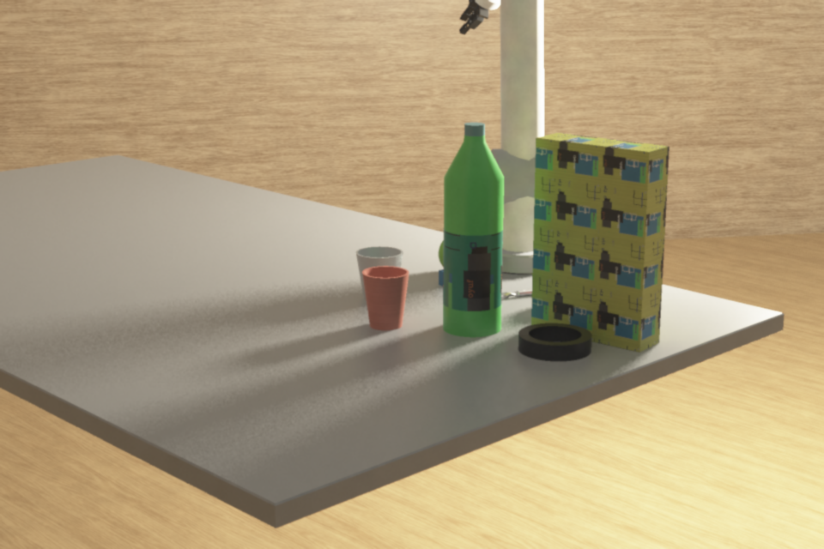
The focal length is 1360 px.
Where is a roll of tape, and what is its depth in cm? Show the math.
Location: (560, 351)
Endpoints: (518, 342), (590, 342)
Size in the image = 590 - 518 = 72 px
True size ≈ 10.1 cm
Distance = focal length * true size / size in the image = 1360 * 10.1 / 72 = 190.8 cm
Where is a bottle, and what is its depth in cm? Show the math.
Location: (473, 239)
Endpoints: (472, 336), (474, 123)
Size in the image = sqrt((474 - 472)^2 + (336 - 123)^2) = 213 px
True size ≈ 31.4 cm
Distance = focal length * true size / size in the image = 1360 * 31.4 / 213 = 200.5 cm
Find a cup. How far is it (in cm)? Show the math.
Location: (385, 296)
Endpoints: (366, 298), (405, 298)
Size in the image = 405 - 366 = 39 px
True size ≈ 5.9 cm
Distance = focal length * true size / size in the image = 1360 * 5.9 / 39 = 205.7 cm
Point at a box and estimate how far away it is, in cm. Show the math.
Location: (600, 237)
Endpoints: (592, 342), (602, 138)
Size in the image = sqrt((602 - 592)^2 + (342 - 138)^2) = 204 px
True size ≈ 29.8 cm
Distance = focal length * true size / size in the image = 1360 * 29.8 / 204 = 198.7 cm
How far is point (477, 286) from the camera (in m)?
1.998
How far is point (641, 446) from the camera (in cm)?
356.2
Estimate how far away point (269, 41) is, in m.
5.241
